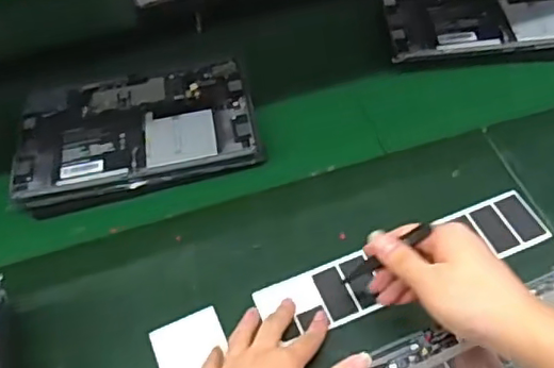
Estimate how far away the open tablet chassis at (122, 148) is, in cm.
68.9
